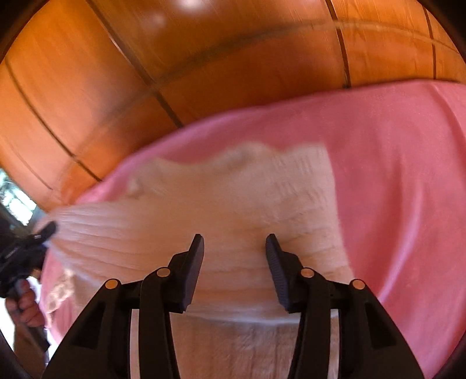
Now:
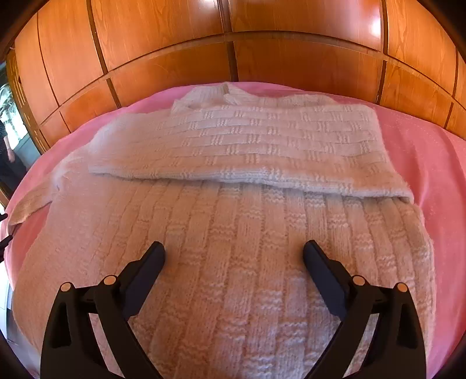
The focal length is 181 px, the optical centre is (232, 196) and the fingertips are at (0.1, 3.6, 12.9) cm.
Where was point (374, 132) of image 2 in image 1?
[318, 191]
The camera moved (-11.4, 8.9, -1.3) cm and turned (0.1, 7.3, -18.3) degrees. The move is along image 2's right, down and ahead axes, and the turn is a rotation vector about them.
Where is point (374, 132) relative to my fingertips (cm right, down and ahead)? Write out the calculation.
Same point in image 1: (318, 191)
Lens distortion: too large to triangulate
Estimated depth ≈ 14.9 cm
Right of the camera ≈ 16.1 cm
Down from the camera ≈ -7.3 cm
From the fingertips = (right, down, depth) - fingertips = (16.1, -7.3, 14.9) - (0.1, 3.6, 12.9) = (16.0, -10.9, 2.0) cm
Is that point where the fingertips would close? no
